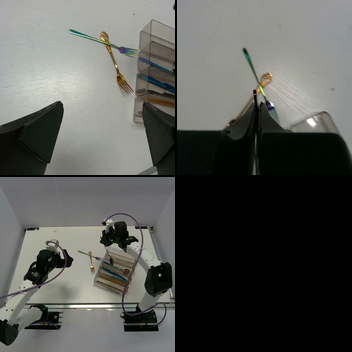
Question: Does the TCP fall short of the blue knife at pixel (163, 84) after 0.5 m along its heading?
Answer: no

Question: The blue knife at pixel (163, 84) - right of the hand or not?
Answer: yes

